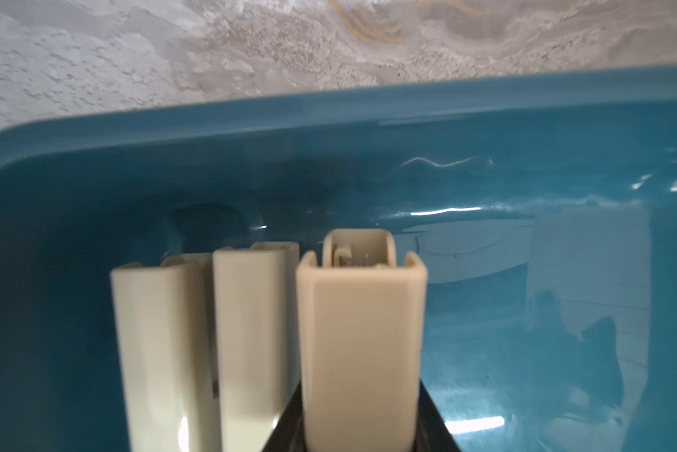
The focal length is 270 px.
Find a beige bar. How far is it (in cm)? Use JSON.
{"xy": [346, 368], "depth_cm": 6.2}
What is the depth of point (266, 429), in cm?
9.6
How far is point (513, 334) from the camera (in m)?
0.123
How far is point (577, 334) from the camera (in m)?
0.121
